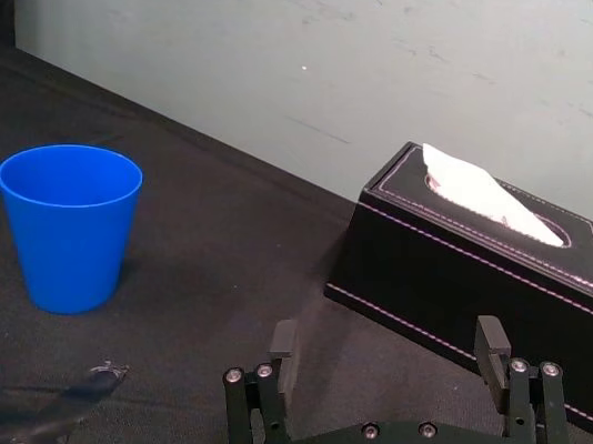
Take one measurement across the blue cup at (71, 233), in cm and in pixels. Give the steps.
True span ≈ 9.5 cm
Endpoints: (71, 145), (71, 313)
Span in the image = 313 − 145 = 168 px
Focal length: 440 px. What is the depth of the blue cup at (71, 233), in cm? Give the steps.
Distance from the camera = focal length × true span / span in the image = 440 × 9.5 / 168 = 24.9 cm
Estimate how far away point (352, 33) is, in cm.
65.0
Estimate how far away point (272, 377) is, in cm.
14.9
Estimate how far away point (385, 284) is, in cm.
30.4
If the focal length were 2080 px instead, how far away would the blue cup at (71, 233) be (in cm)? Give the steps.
Distance from the camera = focal length × true span / span in the image = 2080 × 9.5 / 168 = 117.6 cm
